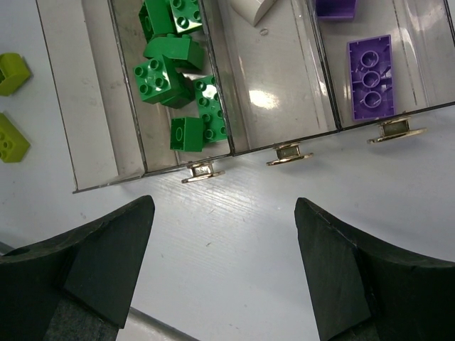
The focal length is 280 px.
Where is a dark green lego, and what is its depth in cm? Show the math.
Location: (187, 129)
Endpoints: (187, 117), (187, 151)
Size in the image = 151 - 117 = 34 px
Physical size ≈ 3.1 cm
Distance = focal length × physical size / size in the image = 280 × 3.1 / 34 = 25.5 cm
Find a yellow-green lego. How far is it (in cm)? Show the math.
Location: (15, 72)
Endpoints: (15, 53), (15, 91)
Size in the image = 91 - 53 = 38 px
Physical size ≈ 4.5 cm
Distance = focal length × physical size / size in the image = 280 × 4.5 / 38 = 33.2 cm
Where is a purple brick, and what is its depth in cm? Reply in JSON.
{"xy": [370, 55], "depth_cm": 22.0}
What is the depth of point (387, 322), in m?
0.06
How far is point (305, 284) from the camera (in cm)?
26.9
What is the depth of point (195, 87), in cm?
27.5
